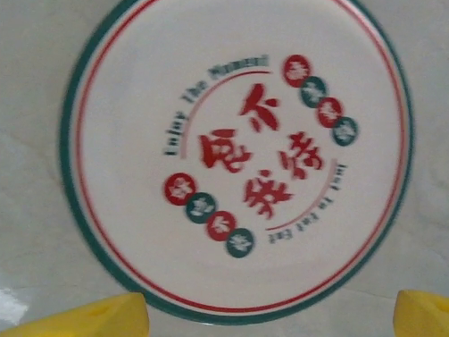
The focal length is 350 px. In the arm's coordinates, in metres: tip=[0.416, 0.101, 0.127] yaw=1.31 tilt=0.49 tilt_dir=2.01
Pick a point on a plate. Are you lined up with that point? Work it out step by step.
Plate: pixel (237, 133)
Going straight down, the gripper lands at: (197, 219)
Gap right in the image ≈ 0.023 m
Gap up in the image ≈ 0.045 m
Image right, in the arm's axes = (cos(yaw), sin(yaw)) = (cos(1.31), sin(1.31)) = (0.258, 0.966)
Image up, in the arm's axes = (-sin(yaw), cos(yaw)) = (-0.966, 0.258)
Move = gap right × image right + gap up × image up = 0.023 × (0.258, 0.966) + 0.045 × (-0.966, 0.258) = (-0.038, 0.034) m
Goal = tip + move = (0.416, 0.101) + (-0.038, 0.034) = (0.378, 0.135) m
Length of the move = √((-0.038)² + 0.034²) = 0.051 m
Lined up (within 0.02 m)? 0.051 ≥ 0.02, so no
